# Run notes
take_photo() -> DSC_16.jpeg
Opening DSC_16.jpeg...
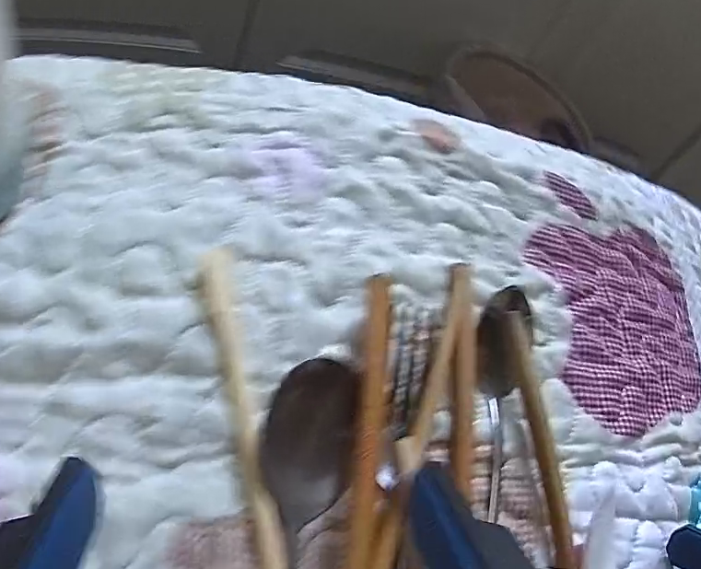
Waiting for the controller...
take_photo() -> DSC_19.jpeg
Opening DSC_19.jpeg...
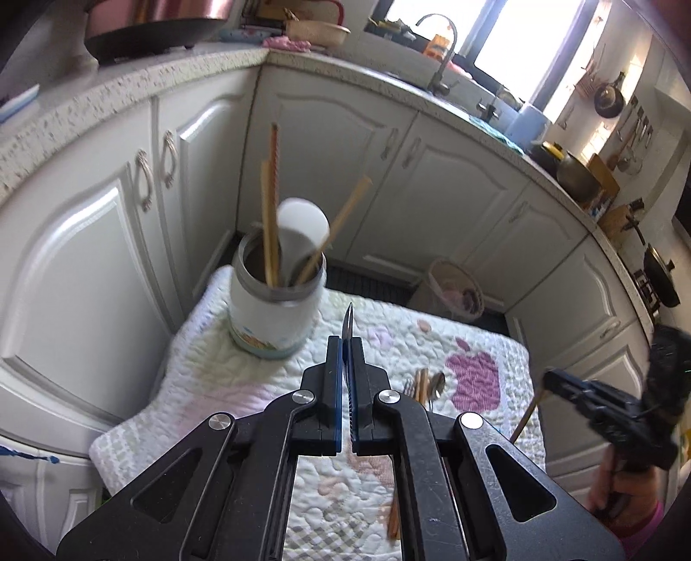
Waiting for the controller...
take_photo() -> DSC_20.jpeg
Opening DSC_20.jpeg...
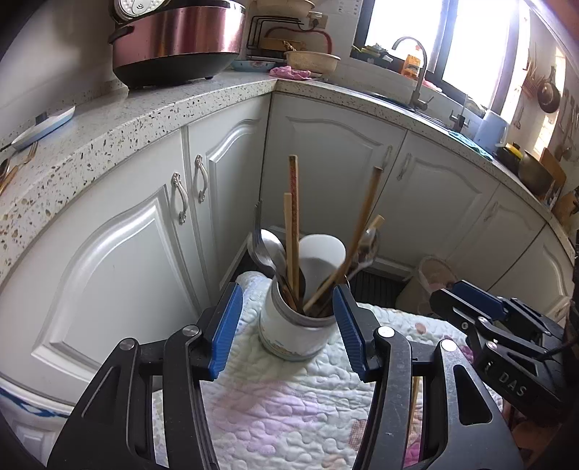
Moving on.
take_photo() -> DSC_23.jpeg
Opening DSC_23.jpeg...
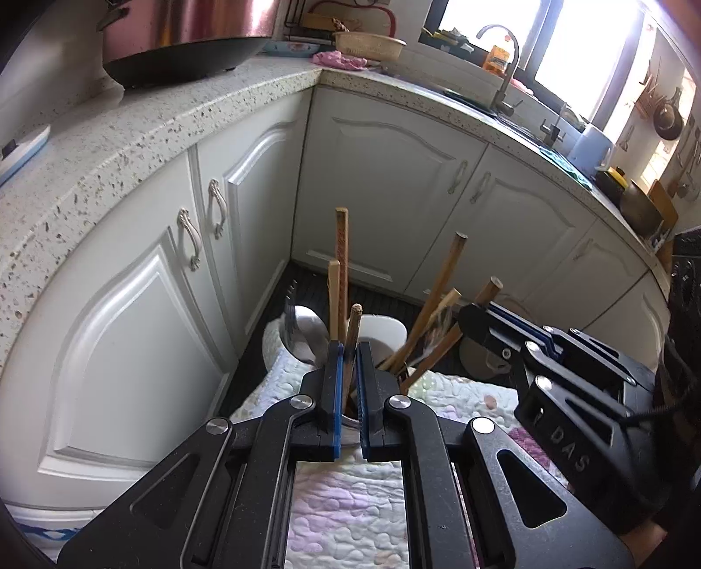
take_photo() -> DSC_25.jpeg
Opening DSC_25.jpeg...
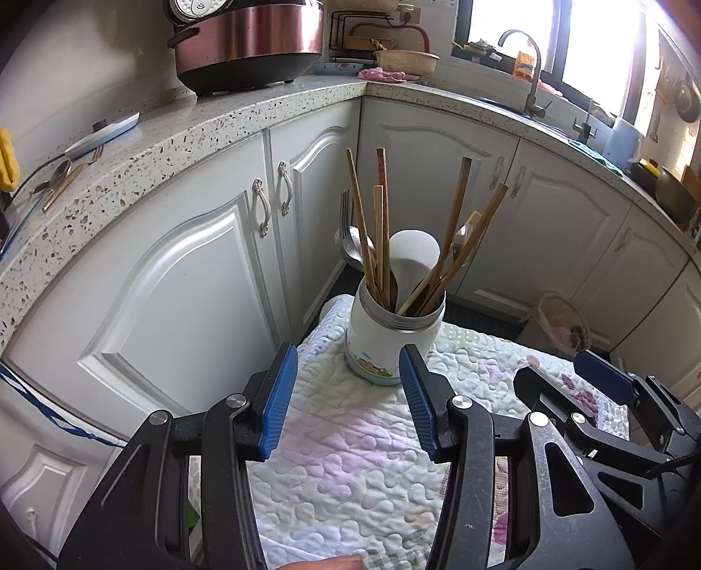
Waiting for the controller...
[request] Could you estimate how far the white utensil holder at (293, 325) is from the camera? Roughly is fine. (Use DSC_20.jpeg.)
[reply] 0.21 m
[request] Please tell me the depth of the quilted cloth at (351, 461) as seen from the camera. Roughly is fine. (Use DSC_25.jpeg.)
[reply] 0.25 m
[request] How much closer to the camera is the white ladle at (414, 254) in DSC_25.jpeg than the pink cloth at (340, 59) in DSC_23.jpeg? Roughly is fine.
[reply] 0.23 m
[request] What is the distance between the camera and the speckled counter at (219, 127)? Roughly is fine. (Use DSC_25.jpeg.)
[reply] 0.24 m
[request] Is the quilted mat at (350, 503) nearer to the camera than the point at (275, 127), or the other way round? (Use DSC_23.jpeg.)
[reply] The quilted mat at (350, 503)
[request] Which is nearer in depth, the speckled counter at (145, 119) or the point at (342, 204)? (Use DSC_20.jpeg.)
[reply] The speckled counter at (145, 119)
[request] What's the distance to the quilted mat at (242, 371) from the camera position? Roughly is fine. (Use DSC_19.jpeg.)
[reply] 0.28 m
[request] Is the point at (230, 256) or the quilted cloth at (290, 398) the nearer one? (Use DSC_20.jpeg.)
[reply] The quilted cloth at (290, 398)
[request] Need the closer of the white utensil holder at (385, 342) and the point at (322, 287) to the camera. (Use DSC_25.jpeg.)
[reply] The white utensil holder at (385, 342)
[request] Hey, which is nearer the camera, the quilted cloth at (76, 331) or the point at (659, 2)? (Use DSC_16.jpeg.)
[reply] The quilted cloth at (76, 331)
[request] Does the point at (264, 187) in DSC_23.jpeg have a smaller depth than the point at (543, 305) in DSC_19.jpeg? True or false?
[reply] True
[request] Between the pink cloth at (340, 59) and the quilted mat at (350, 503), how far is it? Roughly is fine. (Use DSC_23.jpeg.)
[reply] 0.86 m
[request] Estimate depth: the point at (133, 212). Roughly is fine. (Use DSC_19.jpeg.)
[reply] 0.31 m
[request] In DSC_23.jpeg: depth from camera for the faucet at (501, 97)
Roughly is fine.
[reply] 0.71 m
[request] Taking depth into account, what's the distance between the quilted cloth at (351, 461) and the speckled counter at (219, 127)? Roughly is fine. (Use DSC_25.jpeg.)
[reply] 0.39 m
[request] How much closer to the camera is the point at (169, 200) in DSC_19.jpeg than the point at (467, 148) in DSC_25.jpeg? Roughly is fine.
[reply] 0.21 m
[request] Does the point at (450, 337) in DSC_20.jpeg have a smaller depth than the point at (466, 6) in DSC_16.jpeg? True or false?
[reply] True
